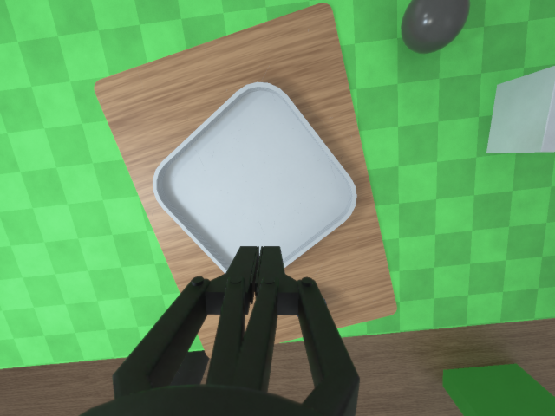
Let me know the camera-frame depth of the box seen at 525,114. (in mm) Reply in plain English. 275 millimeters.
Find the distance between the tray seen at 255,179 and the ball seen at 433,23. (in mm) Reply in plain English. Just about 259 millimeters.
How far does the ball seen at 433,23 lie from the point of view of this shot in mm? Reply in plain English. 246 millimeters.
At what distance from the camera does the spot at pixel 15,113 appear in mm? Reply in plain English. Maybe 323 millimeters.
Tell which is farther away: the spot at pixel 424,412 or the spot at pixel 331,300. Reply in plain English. The spot at pixel 424,412, by depth.
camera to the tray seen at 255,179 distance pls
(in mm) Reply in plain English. Roughly 333 millimeters from the viewpoint.
